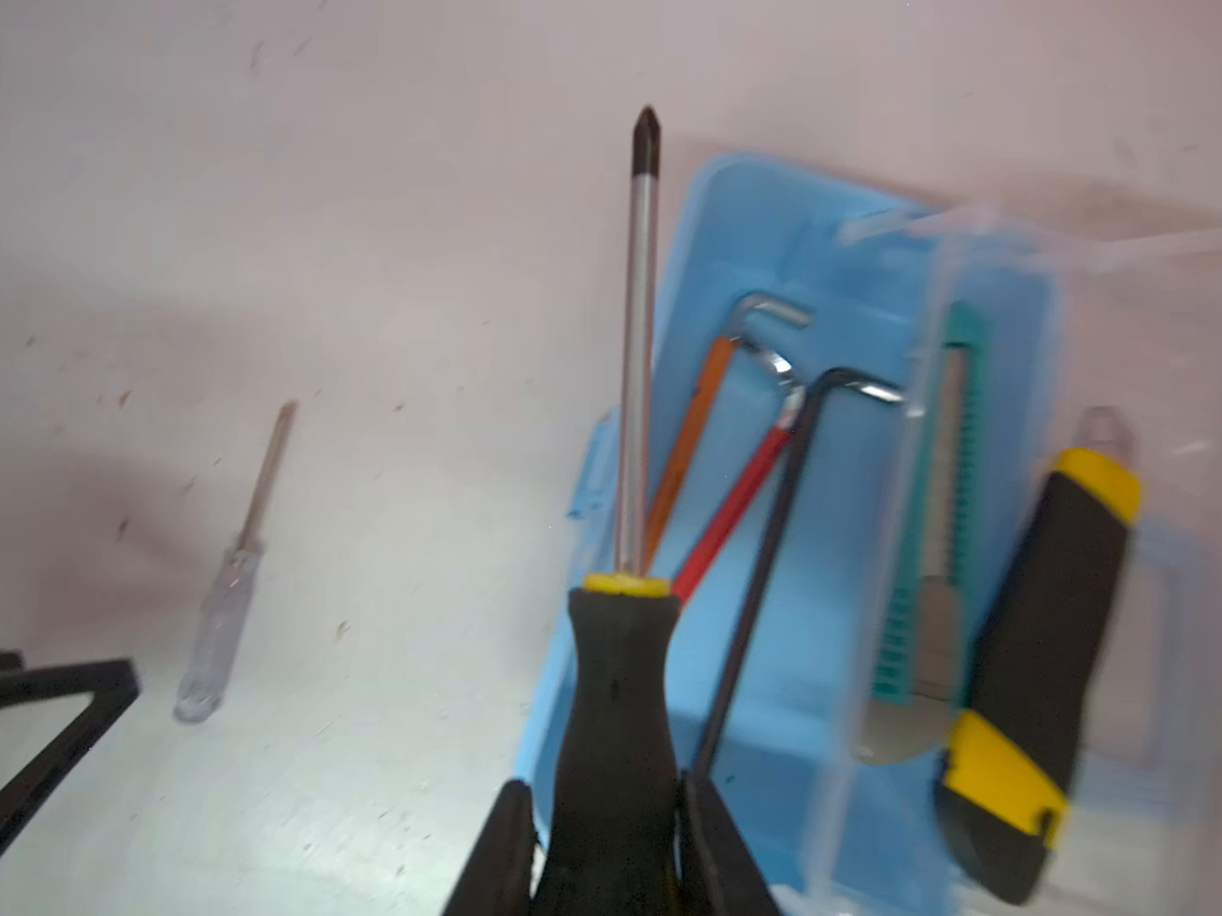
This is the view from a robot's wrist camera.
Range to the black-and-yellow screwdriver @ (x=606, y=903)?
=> From the lens, the black-and-yellow screwdriver @ (x=606, y=903) is about 76 millimetres away.
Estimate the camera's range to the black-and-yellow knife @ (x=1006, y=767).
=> From where the picture was taken, the black-and-yellow knife @ (x=1006, y=767) is about 187 millimetres away.
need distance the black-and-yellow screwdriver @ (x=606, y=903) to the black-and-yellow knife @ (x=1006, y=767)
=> The real-world distance between the black-and-yellow screwdriver @ (x=606, y=903) and the black-and-yellow knife @ (x=1006, y=767) is approximately 173 millimetres.
